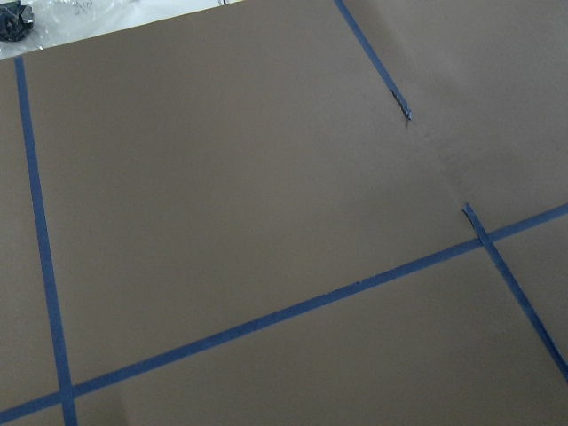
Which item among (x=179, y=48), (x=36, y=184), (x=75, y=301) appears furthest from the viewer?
(x=179, y=48)

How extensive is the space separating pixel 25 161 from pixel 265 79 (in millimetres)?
273

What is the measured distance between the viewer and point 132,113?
0.456m

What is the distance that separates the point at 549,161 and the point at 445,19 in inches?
8.86

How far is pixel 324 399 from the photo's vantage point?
0.339m

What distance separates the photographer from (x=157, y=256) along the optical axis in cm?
38.8

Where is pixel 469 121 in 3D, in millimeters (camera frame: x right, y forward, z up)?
(207, 459, 105)

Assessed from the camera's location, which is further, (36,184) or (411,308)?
(36,184)

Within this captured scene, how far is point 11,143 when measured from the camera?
0.437 meters

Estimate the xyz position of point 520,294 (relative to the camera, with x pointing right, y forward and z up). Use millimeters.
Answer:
(217, 379, -72)

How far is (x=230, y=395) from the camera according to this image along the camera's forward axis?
0.340m

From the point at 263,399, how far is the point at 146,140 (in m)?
0.284

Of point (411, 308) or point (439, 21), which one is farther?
point (439, 21)

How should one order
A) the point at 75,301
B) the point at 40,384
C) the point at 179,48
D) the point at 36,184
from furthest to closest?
the point at 179,48 → the point at 36,184 → the point at 75,301 → the point at 40,384

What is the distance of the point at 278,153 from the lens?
43.8 centimetres

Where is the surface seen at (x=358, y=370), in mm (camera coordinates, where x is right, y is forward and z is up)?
(63, 349, -131)

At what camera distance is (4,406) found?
0.332 m

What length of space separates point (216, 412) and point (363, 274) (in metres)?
0.173

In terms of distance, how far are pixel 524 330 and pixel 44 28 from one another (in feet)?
2.386

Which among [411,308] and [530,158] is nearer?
[411,308]

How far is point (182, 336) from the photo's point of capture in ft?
1.175

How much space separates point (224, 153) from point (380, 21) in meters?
0.270

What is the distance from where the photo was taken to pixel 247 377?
1.133ft
